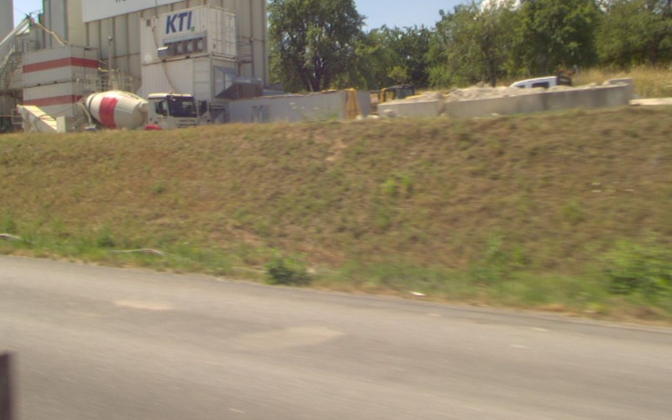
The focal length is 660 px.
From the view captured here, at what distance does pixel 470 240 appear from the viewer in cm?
1123

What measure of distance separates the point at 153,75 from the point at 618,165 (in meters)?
34.5

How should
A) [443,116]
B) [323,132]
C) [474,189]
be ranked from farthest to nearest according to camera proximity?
[443,116] → [323,132] → [474,189]

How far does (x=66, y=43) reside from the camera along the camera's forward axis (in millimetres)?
51663

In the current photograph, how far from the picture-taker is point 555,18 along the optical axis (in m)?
51.5

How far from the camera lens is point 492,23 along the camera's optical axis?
45614mm

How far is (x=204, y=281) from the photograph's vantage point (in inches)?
348

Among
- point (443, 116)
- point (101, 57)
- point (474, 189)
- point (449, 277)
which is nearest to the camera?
point (449, 277)

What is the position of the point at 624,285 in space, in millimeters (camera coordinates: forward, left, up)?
(8988, -3766, -926)

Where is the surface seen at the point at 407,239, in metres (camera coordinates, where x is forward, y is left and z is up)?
(11.81, -1.24, -0.49)

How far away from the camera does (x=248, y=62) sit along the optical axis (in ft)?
137

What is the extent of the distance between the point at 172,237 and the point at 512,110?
8.87 meters

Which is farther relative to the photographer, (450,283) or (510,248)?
(510,248)

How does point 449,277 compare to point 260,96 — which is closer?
point 449,277

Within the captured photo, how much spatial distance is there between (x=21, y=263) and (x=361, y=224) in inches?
235

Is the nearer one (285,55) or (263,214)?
(263,214)

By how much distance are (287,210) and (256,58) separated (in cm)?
3204

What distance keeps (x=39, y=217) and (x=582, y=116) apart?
1259 cm

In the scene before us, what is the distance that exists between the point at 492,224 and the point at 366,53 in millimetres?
38550

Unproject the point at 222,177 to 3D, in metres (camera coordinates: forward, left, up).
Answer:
(15.16, 2.67, 0.72)

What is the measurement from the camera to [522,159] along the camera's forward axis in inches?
502

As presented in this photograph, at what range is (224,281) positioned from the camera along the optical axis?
9138mm

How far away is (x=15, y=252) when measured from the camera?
12297 millimetres
